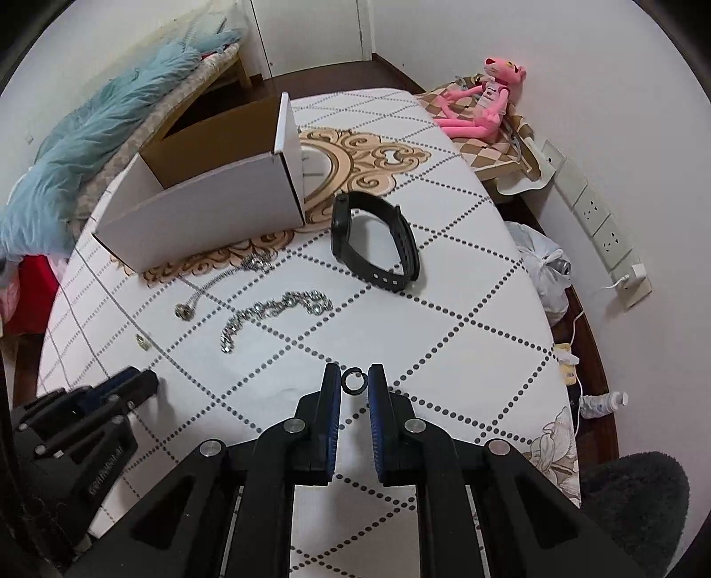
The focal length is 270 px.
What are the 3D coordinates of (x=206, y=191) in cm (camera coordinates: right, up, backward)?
(-9.7, 7.3, -15.2)

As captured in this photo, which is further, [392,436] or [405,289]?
[405,289]

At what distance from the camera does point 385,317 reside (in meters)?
0.165

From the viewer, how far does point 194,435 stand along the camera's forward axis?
0.139m

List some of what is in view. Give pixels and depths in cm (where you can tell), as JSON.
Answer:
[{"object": "pink plush toy", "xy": [485, 102], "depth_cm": 52.8}, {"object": "box", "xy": [209, 214], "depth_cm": 16.9}, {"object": "watch", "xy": [378, 245], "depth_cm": 18.9}, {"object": "bracelet", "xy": [276, 311]}]

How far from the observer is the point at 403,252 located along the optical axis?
175 millimetres

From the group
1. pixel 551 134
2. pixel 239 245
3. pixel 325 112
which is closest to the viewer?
pixel 239 245

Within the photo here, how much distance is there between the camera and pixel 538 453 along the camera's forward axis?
115mm

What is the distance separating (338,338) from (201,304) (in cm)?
10.8

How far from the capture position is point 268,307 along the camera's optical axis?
0.175 metres

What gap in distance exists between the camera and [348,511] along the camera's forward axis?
0.381ft

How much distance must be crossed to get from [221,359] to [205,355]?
0.014m

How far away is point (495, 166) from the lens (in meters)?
0.537

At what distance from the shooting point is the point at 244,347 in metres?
0.164

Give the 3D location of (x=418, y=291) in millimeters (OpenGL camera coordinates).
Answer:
(41, 7, -170)

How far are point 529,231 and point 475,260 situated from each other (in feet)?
1.660

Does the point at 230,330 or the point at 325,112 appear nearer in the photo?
the point at 230,330

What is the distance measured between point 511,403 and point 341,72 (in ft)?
7.361
